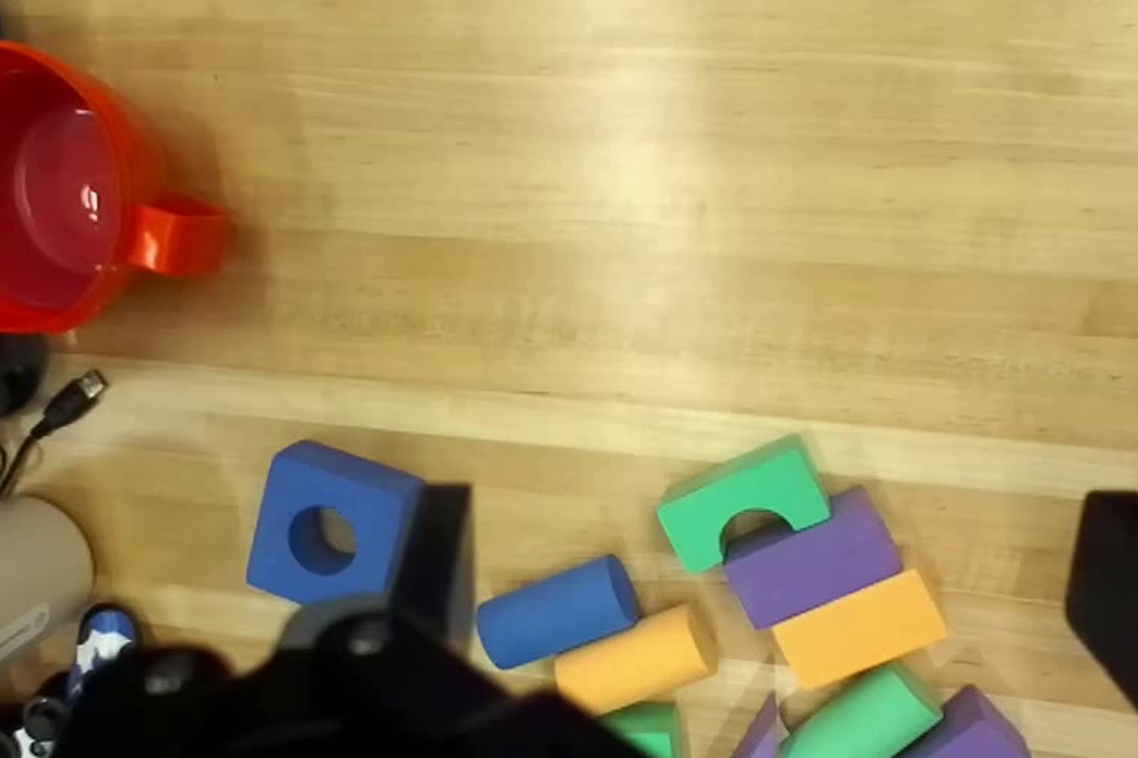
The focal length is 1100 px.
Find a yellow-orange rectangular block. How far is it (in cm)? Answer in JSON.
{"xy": [883, 621], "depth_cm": 51.9}
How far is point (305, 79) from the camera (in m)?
0.564
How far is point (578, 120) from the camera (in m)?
0.541
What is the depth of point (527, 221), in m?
0.557
